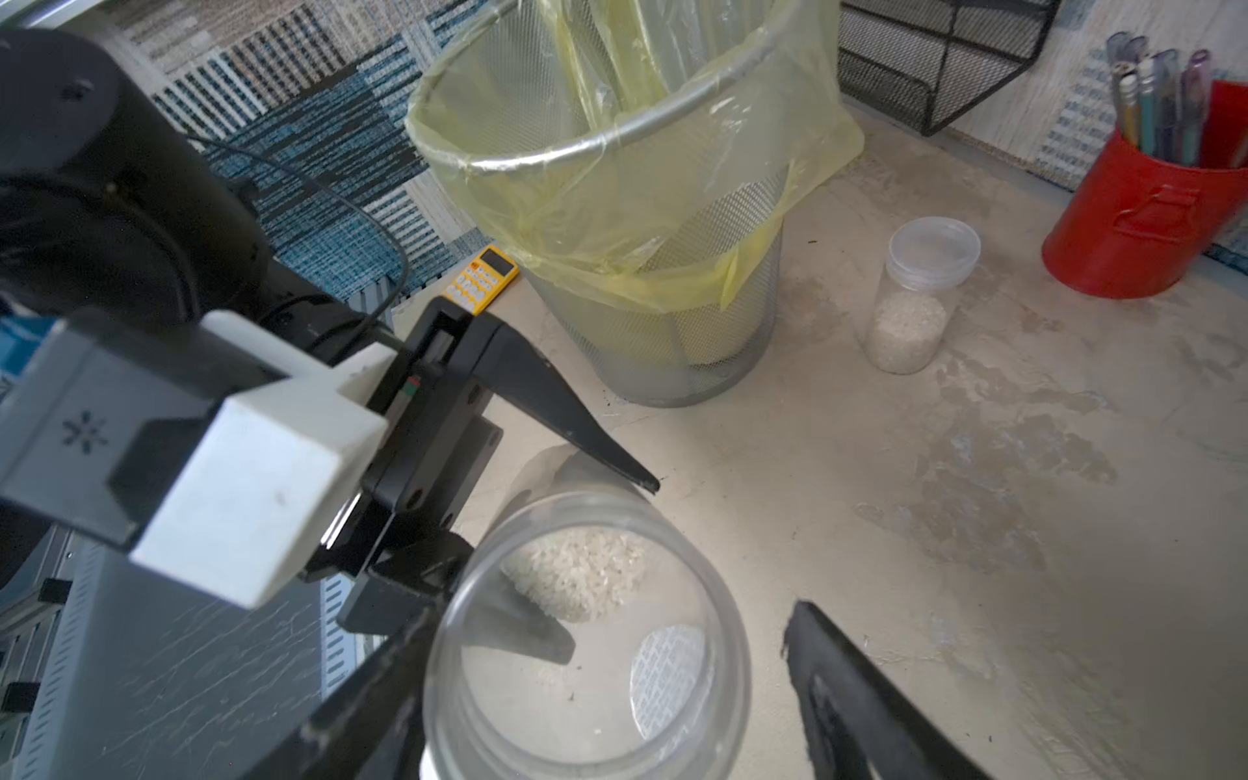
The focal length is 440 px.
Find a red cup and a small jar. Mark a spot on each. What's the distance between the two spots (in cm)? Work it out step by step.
Red cup: pixel (1111, 264), depth ~ 35.3 cm
Small jar: pixel (933, 247), depth ~ 31.1 cm
Offset in the image plane ~ 17.4 cm
Depth offset = 35.3 - 31.1 = 4.2 cm
Straight-line distance = sqrt(offset in the image plane**2 + depth offset**2) = sqrt(17.4**2 + 4.2**2) = 17.9 cm
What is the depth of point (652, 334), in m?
0.343
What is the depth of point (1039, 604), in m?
0.291
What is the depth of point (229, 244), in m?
0.139
